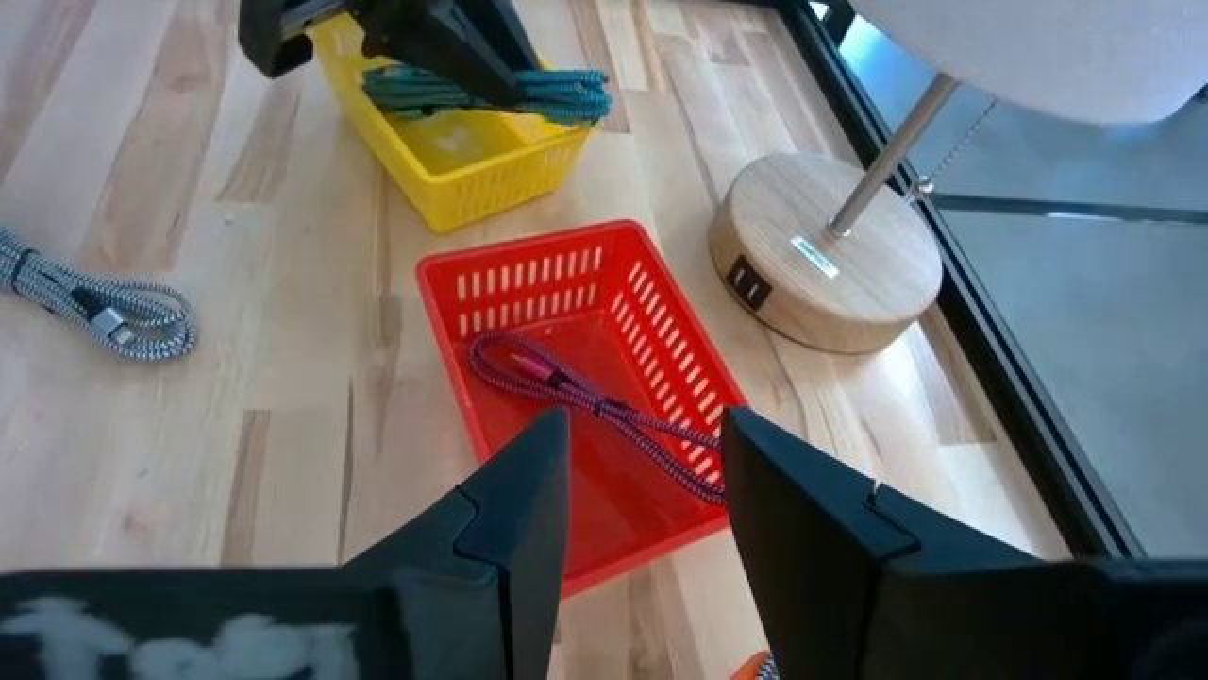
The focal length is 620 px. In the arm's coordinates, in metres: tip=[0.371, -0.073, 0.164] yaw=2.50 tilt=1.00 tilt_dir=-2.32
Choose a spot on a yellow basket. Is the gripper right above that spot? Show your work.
Yellow basket: pixel (476, 178)
Where the gripper would land: (558, 633)
Offset right in the image ≈ -0.058 m
Offset up in the image ≈ 0.213 m
Image right, in the arm's axes = (cos(yaw), sin(yaw)) = (cos(2.50), sin(2.50)) = (-0.801, 0.598)
Image up, in the arm's axes = (-sin(yaw), cos(yaw)) = (-0.598, -0.801)
Move = offset right × image right + offset up × image up = -0.058 × (-0.801, 0.598) + 0.213 × (-0.598, -0.801) = (-0.081, -0.205) m
New position = tip + move = (0.371, -0.073) + (-0.081, -0.205) = (0.290, -0.278) m
Length of the move = √((-0.081)² + (-0.205)²) = 0.220 m
Lined up (within 0.02 m)? 0.220 ≥ 0.02, so no
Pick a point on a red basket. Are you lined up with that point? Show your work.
Red basket: pixel (572, 286)
Where the gripper would land: (558, 633)
Offset right in the image ≈ -0.002 m
Offset up in the image ≈ 0.157 m
Image right, in the arm's axes = (cos(yaw), sin(yaw)) = (cos(2.50), sin(2.50)) = (-0.801, 0.598)
Image up, in the arm's axes = (-sin(yaw), cos(yaw)) = (-0.598, -0.801)
Move = offset right × image right + offset up × image up = -0.002 × (-0.801, 0.598) + 0.157 × (-0.598, -0.801) = (-0.092, -0.127) m
New position = tip + move = (0.371, -0.073) + (-0.092, -0.127) = (0.279, -0.200) m
Length of the move = √((-0.092)² + (-0.127)²) = 0.157 m
Lined up (within 0.02 m)? 0.157 ≥ 0.02, so no
